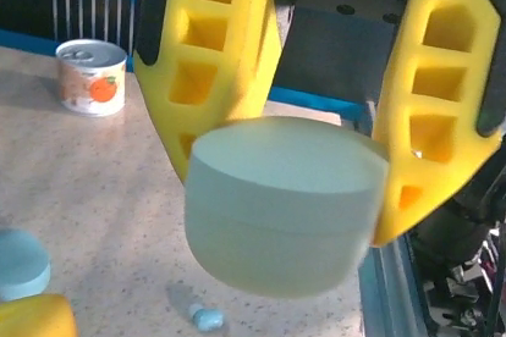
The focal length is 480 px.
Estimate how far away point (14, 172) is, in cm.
44.6
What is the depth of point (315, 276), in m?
0.087
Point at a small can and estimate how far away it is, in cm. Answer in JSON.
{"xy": [92, 77], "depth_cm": 52.1}
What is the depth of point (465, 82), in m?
0.102
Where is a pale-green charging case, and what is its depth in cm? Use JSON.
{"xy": [278, 224], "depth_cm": 8.2}
